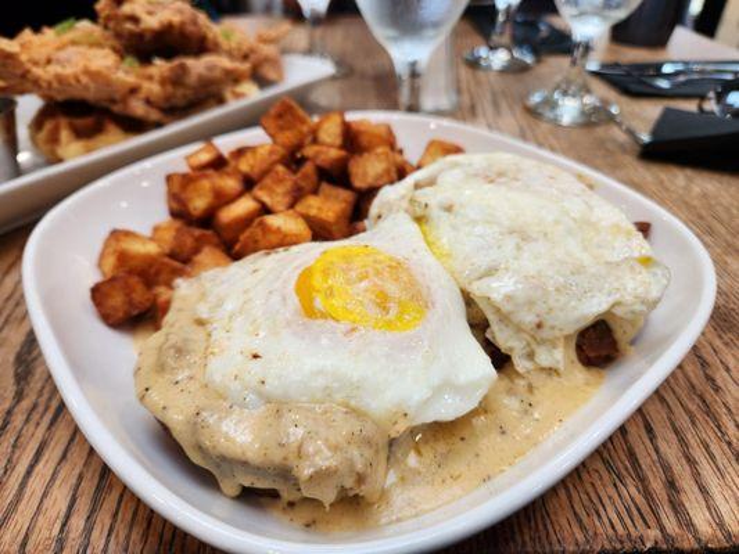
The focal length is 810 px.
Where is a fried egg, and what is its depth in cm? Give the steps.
Pixel: (344, 330)
Endpoints: (178, 291), (480, 346)
Apparent size = sqrt((480 - 178)**2 + (346 - 291)**2) = 307 px
True size ~ 9.3 cm
Depth = focal length * true size / apparent size = 810 * 9.3 / 307 = 24.5 cm
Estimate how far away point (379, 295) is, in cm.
24.7
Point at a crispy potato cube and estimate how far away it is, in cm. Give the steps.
Pixel: (272, 233)
Endpoints: (233, 248), (307, 223)
Apparent size = sqrt((307 - 233)**2 + (248 - 223)**2) = 78 px
True size ~ 3.0 cm
Depth = focal length * true size / apparent size = 810 * 3.0 / 78 = 31.2 cm
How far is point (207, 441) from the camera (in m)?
0.22
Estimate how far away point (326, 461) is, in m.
0.22
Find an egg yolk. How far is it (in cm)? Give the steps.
Pixel: (362, 290)
Endpoints: (298, 276), (426, 302)
Apparent size = sqrt((426 - 298)**2 + (302 - 276)**2) = 131 px
True size ~ 4.0 cm
Depth = focal length * true size / apparent size = 810 * 4.0 / 131 = 24.7 cm
